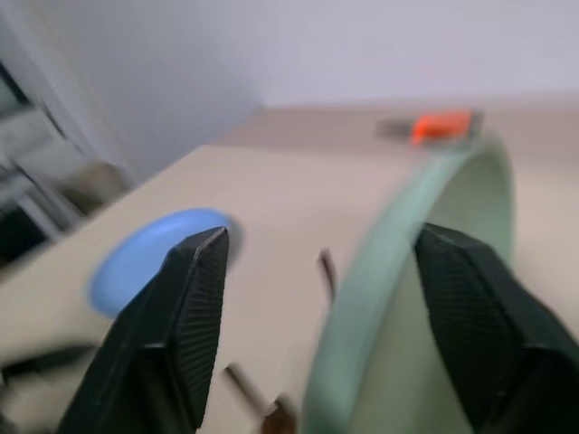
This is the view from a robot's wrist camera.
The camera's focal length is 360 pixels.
<question>closer one? pixel (174,253) / pixel (204,15)
Use a full sentence.</question>
<answer>Between pixel (174,253) and pixel (204,15), the one that comes first in depth is pixel (174,253).</answer>
<question>closer one? pixel (175,223) / pixel (493,250)
Use a full sentence.</question>
<answer>Between pixel (175,223) and pixel (493,250), the one that comes first in depth is pixel (493,250).</answer>
<question>closer one? pixel (417,224) / pixel (268,415)
Use a full sentence.</question>
<answer>Between pixel (417,224) and pixel (268,415), the one that comes first in depth is pixel (417,224).</answer>
<question>What depth does the camera see pixel (366,282) at? Use a full sentence.</question>
<answer>Looking through the camera, pixel (366,282) is about 3.5 inches away.</answer>
<question>Report the point-to-point distance between pixel (268,415) and pixel (493,250). Use a full sentence.</question>
<answer>The real-world distance between pixel (268,415) and pixel (493,250) is approximately 7.9 inches.</answer>
